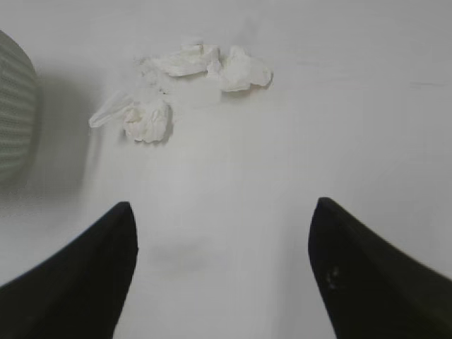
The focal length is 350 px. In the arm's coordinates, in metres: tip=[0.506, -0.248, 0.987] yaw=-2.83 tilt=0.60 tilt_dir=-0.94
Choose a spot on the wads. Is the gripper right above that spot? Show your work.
Wads: at (145, 119)
Where the gripper would land: (266, 214)
Gap right in the picture ≈ -0.114 m
Gap up in the picture ≈ 0.092 m
Picture right, in the arm's axes = (cos(yaw), sin(yaw)) = (cos(-2.83), sin(-2.83)) = (-0.952, -0.307)
Picture up, in the arm's axes = (-sin(yaw), cos(yaw)) = (0.307, -0.952)
Move = gap right * picture right + gap up * picture up = -0.114 * (-0.952, -0.307) + 0.092 * (0.307, -0.952) = (0.137, -0.053) m
Goal = tip + move = (0.506, -0.248) + (0.137, -0.053) = (0.643, -0.301) m
Distance to move = sqrt(0.137^2 + (-0.053)^2) = 0.147 m
Lined up (within 0.02 m)? 0.147 >= 0.02, so no
